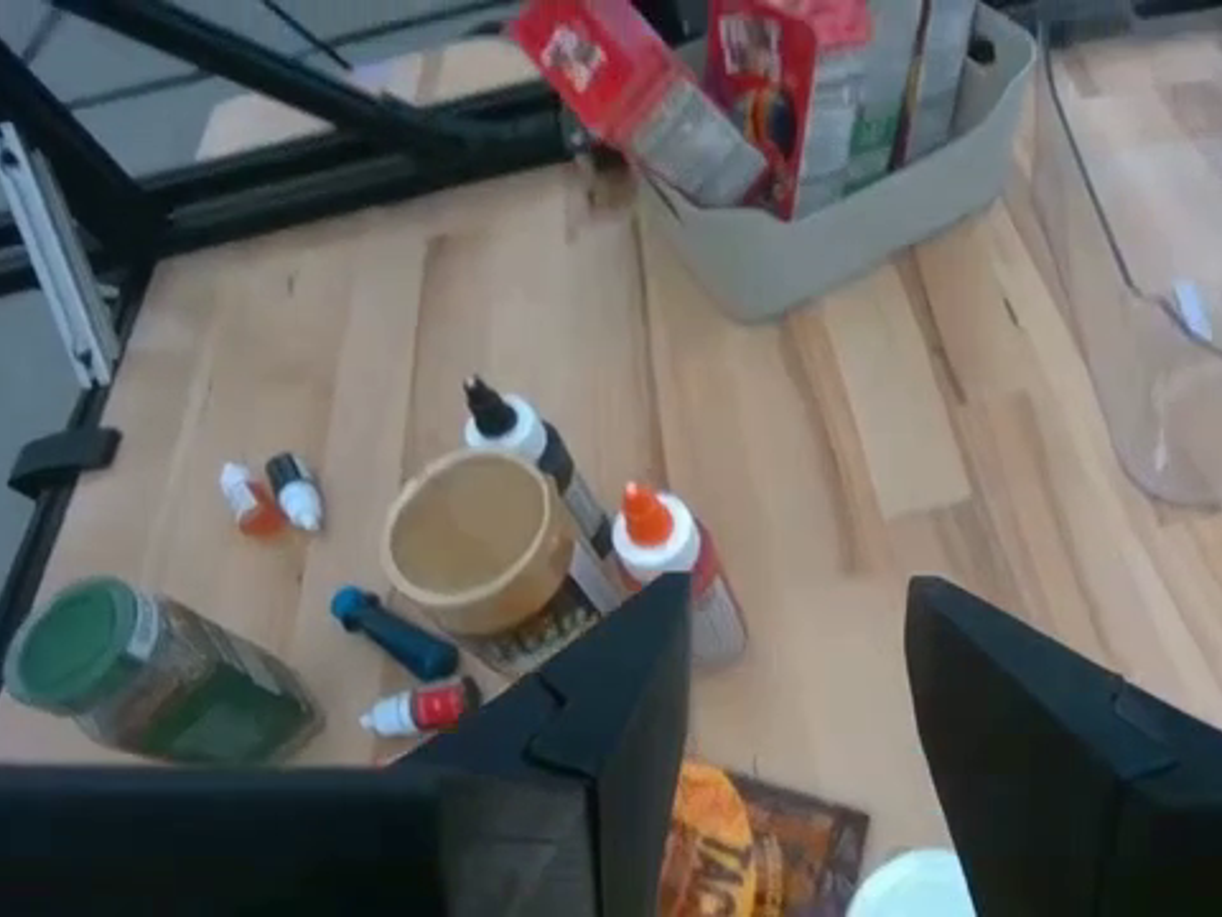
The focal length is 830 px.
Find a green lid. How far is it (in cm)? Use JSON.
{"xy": [67, 666], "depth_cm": 26.6}
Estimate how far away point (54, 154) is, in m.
0.49
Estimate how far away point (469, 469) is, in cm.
27.9
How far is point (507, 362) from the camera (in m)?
0.46
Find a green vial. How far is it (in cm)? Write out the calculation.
Location: (169, 686)
Edge pixels: (31, 617), (289, 750)
Apparent size = √((289 − 31)² + (750 − 617)²) = 290 px
Real size ≈ 10.6 cm
Depth = focal length × real size ÷ apparent size = 830 × 10.6 ÷ 290 = 30.3 cm
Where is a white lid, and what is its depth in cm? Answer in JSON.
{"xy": [915, 874], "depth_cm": 19.6}
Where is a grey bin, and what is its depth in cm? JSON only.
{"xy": [770, 263], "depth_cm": 42.5}
